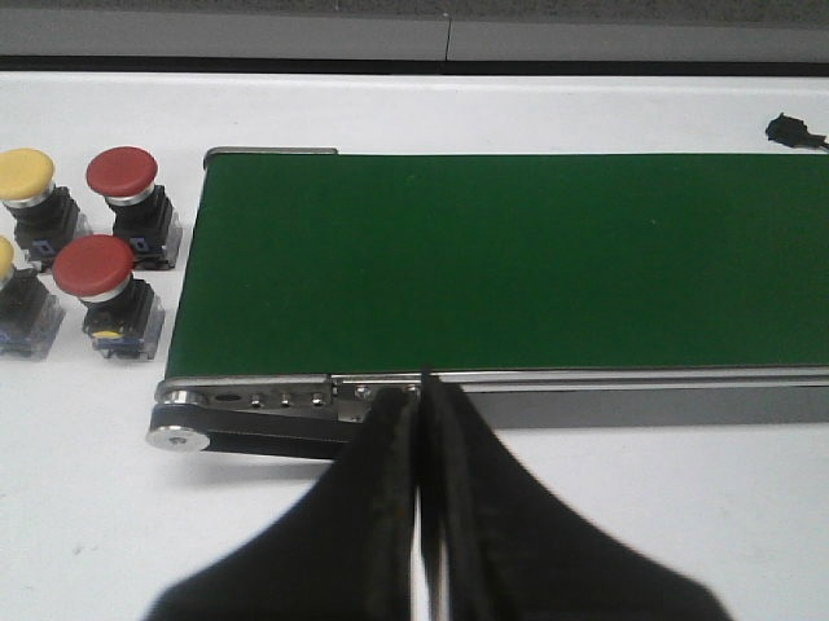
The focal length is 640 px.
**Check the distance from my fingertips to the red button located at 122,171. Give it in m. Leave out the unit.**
0.319

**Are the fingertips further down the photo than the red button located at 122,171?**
yes

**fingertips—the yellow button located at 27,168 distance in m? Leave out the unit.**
0.350

